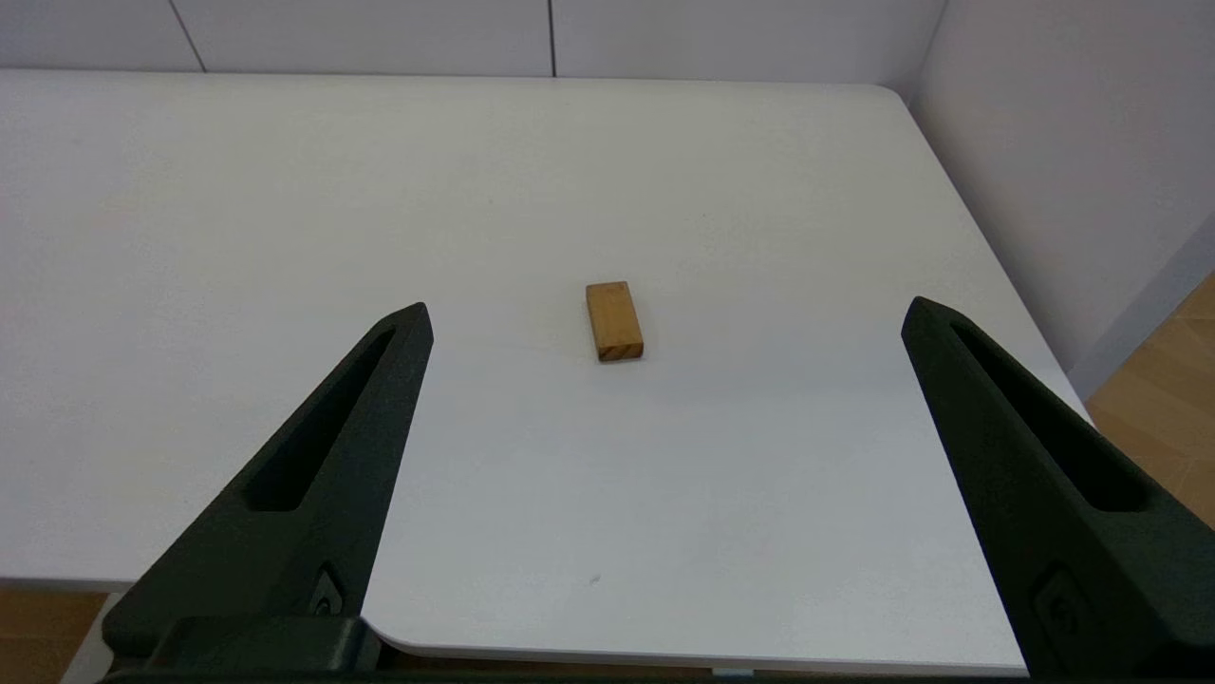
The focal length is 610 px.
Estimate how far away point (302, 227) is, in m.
0.494
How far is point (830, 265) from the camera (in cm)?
46.8
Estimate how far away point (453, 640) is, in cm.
27.9
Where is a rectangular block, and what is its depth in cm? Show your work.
Pixel: (613, 321)
Edge pixels: (591, 326), (637, 316)
Apparent span = √((637 - 591)² + (326 - 316)²) = 47 px
Physical span ≈ 3.1 cm
Distance = focal length × physical span / apparent span = 610 × 3.1 / 47 = 40.2 cm
